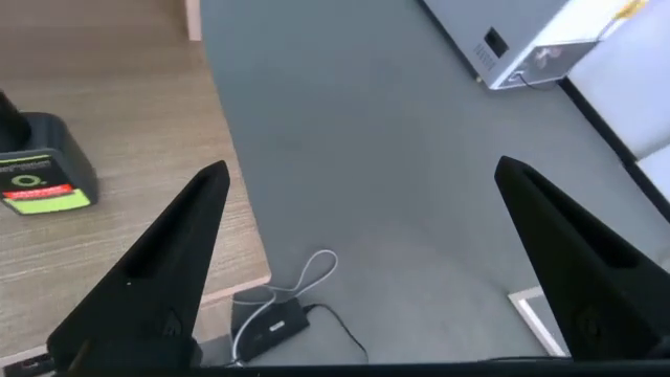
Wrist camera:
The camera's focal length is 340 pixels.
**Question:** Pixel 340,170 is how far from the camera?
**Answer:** Looks like 4.1 feet.

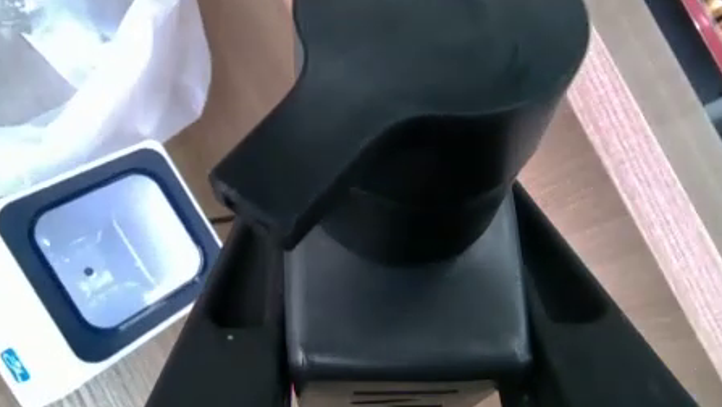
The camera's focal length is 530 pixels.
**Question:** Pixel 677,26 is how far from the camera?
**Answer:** Looks like 5.5 feet.

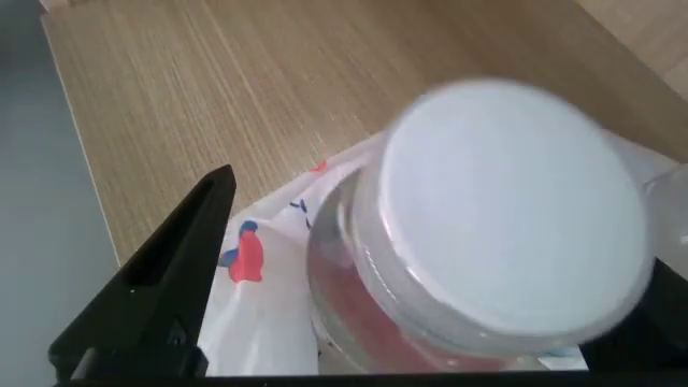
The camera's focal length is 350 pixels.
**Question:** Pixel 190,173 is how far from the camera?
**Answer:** Looks like 0.7 feet.

